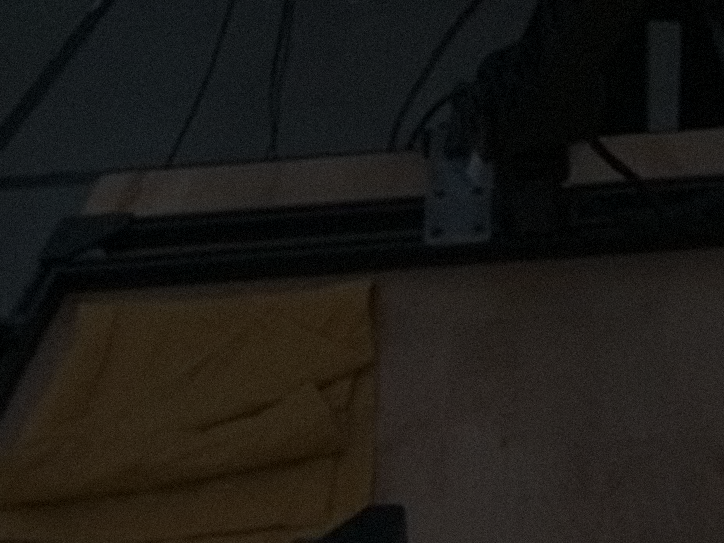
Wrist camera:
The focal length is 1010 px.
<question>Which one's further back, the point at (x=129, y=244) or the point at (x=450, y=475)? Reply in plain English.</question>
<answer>That's the point at (x=129, y=244).</answer>
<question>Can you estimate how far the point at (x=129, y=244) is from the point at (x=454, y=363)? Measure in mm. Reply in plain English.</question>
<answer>I get 300 millimetres.</answer>
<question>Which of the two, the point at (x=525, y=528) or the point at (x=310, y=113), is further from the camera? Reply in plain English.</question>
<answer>It would be the point at (x=310, y=113).</answer>
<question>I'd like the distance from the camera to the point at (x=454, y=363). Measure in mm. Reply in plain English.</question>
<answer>Looks like 672 millimetres.</answer>
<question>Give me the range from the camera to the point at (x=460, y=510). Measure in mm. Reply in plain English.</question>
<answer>Maybe 566 millimetres.</answer>
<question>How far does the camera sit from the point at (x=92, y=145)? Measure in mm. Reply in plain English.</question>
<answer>I'd estimate 3092 millimetres.</answer>
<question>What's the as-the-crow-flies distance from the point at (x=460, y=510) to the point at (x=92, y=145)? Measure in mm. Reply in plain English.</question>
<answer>Looks like 2700 millimetres.</answer>
